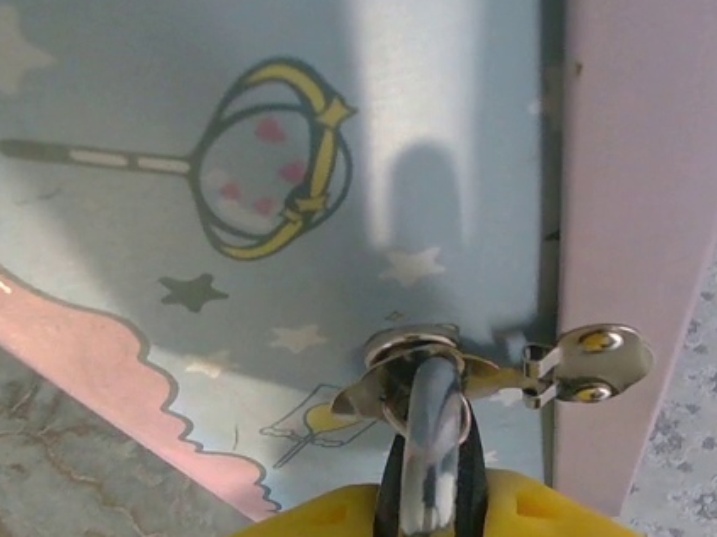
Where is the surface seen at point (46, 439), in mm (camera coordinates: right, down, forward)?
(-66, 36, 146)

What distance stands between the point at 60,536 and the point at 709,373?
0.617 meters

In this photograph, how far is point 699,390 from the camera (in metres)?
0.613

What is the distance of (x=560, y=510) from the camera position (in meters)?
0.078

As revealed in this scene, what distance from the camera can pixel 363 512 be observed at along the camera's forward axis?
0.263ft

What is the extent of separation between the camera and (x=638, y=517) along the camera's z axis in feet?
1.940

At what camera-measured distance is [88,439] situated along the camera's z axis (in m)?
0.157

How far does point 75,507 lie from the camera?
0.157m

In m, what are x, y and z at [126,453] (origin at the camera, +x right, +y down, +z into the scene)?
(-0.058, 0.046, 0.169)

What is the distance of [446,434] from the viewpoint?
0.069m

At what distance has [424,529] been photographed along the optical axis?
0.063 metres

